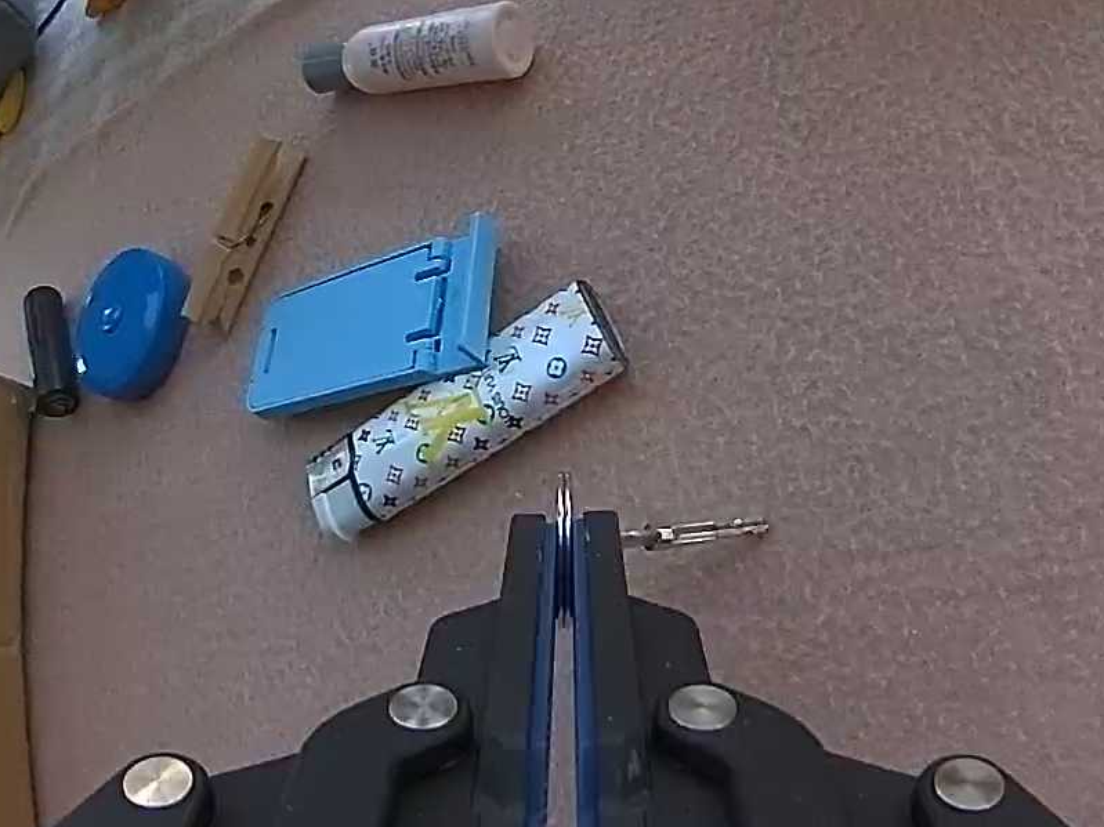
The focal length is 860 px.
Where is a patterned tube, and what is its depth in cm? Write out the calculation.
Pixel: (470, 412)
Edges: (439, 382), (487, 459)
Size in the image = √((487 − 439)² + (459 − 382)²) = 91 px
True size ≈ 2.0 cm
Distance from the camera = focal length × true size / size in the image = 860 × 2.0 / 91 = 18.9 cm
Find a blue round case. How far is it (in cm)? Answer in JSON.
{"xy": [127, 326], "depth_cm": 24.5}
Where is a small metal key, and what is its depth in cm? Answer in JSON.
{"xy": [694, 536], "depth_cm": 16.1}
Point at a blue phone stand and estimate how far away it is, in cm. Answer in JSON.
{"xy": [373, 336], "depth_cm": 20.1}
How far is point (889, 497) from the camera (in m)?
0.148
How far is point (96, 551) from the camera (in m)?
0.241
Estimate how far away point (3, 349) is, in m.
0.307
